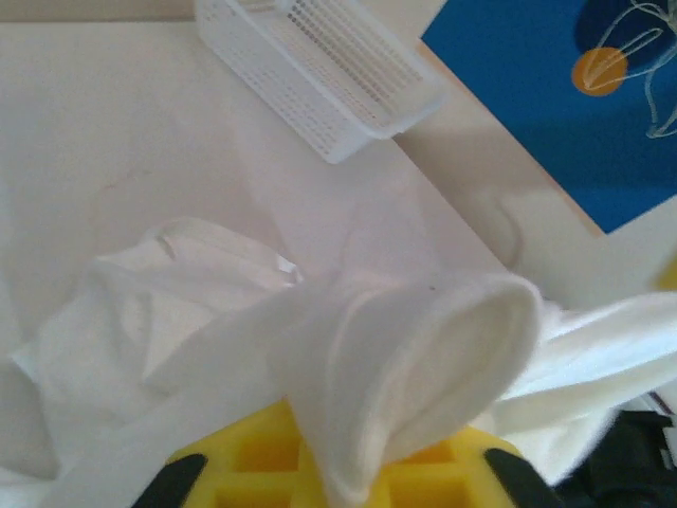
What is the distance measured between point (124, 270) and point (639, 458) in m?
0.47

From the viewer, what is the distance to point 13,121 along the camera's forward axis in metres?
0.39

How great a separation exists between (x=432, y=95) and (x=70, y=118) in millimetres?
492

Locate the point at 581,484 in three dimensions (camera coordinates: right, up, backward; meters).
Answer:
(0.231, -0.220, -0.393)

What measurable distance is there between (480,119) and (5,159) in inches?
23.79

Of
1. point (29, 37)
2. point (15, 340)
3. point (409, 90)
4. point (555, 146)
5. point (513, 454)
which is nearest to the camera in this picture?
point (513, 454)

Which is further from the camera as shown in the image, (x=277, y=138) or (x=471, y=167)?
(x=471, y=167)

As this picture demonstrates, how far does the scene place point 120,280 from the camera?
1.043ft

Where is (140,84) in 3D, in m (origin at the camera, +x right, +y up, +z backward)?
(-0.235, 0.200, -0.487)

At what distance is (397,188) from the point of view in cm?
62.9

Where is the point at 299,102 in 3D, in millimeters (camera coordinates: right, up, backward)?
(-50, 193, -529)

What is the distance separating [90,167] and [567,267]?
0.67 metres

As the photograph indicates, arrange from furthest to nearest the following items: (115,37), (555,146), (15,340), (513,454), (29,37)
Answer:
1. (555,146)
2. (115,37)
3. (29,37)
4. (15,340)
5. (513,454)

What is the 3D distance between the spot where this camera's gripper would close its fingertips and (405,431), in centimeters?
2.5

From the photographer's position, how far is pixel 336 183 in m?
0.57

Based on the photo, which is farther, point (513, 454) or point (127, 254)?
point (127, 254)

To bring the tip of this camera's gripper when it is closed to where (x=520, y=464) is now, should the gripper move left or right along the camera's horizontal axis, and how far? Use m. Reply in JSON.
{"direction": "right", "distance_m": 0.025}

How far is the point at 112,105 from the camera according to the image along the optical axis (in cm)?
45.3

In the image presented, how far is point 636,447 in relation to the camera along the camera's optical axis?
0.37m

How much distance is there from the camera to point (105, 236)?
1.221ft

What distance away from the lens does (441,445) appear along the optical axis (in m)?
0.07

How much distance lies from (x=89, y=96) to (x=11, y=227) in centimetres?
18.0

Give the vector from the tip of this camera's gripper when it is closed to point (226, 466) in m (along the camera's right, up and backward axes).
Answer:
(-0.018, 0.004, 0.033)

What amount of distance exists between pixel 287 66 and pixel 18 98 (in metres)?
0.28

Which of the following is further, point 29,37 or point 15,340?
point 29,37

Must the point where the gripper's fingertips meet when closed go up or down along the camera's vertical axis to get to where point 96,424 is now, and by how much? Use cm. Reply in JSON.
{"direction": "down", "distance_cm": 7.7}

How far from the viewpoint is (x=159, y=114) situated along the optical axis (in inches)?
18.79
